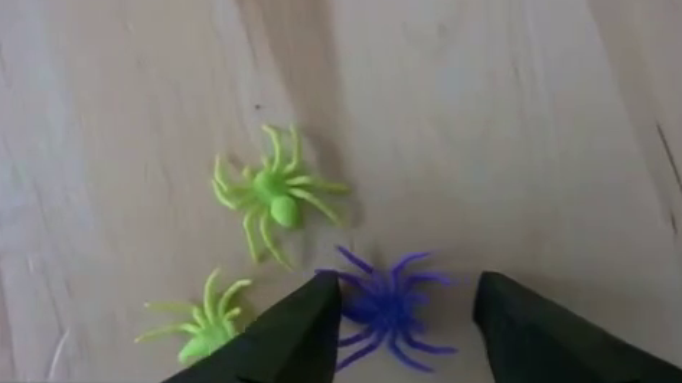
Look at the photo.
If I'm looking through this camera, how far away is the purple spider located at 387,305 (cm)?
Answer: 10.0 centimetres
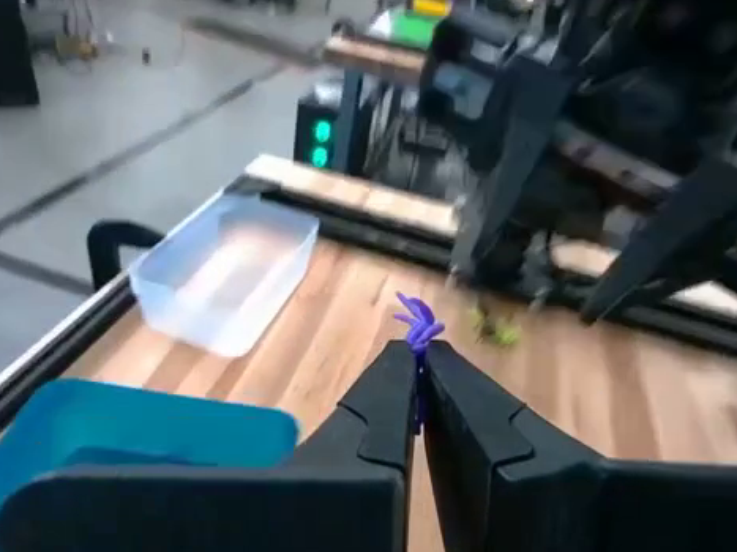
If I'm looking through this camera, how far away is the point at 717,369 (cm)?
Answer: 59.0 centimetres
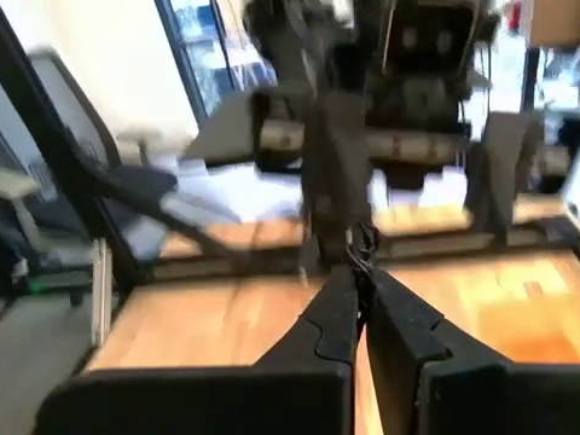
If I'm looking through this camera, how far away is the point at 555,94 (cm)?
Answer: 290.3 centimetres
